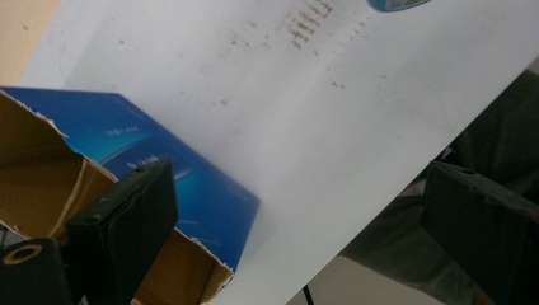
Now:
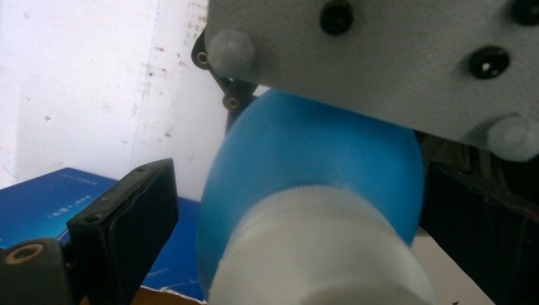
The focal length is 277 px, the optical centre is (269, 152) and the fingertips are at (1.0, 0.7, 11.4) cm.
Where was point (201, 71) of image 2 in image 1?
[280, 60]
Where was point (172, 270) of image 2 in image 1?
[201, 223]
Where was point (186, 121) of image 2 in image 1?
[246, 97]
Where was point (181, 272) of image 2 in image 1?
[208, 229]
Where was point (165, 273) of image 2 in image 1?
[195, 226]
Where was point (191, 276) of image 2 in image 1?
[216, 237]
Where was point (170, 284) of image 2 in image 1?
[199, 237]
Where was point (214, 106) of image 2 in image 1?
[277, 94]
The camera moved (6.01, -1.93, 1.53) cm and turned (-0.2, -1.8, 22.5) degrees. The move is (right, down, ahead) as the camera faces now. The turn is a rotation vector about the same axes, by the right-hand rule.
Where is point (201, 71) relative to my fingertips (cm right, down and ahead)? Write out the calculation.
Same point in image 1: (280, 60)
Lens distortion: small
With the camera's turn undone = (280, 60) rotated by (0.2, 1.8, -22.5) degrees = (252, 60)
Disparity in x = 252 - 201 = 51 px
Pixels from centre = 252 - 269 = -17 px
Depth = (focal length * move right - pixels from centre * move ahead) / disparity = (277 * 6.01 - (-17) * 1.53) / 51 = (1664.77 - (-26.01)) / 51 = 1690.78 / 51 = 33.2 cm
Right of the camera = (x - centre x) * depth / focal length = (201 - 269) * 33.2 / 277 = -8.2 cm
Down from the camera = (y - centre y) * depth / focal length = (71 - 152) * 33.2 / 277 = -9.7 cm
From the fingertips = (right, down, depth) - fingertips = (-8.2, -9.7, 33.2) - (1.0, 0.7, 11.4) = (-9.2, -10.4, 21.8) cm
Between the fingers? no
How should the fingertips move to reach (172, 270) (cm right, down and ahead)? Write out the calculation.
Same point in image 1: (201, 223)
Lens distortion: small
With the camera's turn undone = (201, 223) rotated by (0.2, 1.8, -22.5) degrees = (242, 240)
Disparity in x = 242 - 172 = 70 px
Pixels from centre = 242 - 269 = -27 px
Depth = (focal length * move right - pixels from centre * move ahead) / disparity = (277 * 6.01 - (-27) * 1.53) / 70 = (1664.77 - (-41.31)) / 70 = 1706.08 / 70 = 24.4 cm
Right of the camera = (x - centre x) * depth / focal length = (172 - 269) * 24.4 / 277 = -8.5 cm
Down from the camera = (y - centre y) * depth / focal length = (270 - 152) * 24.4 / 277 = 10.4 cm
From the fingertips = (right, down, depth) - fingertips = (-8.5, 10.4, 24.4) - (1.0, 0.7, 11.4) = (-9.5, 9.7, 13.0) cm
Between the fingers? no
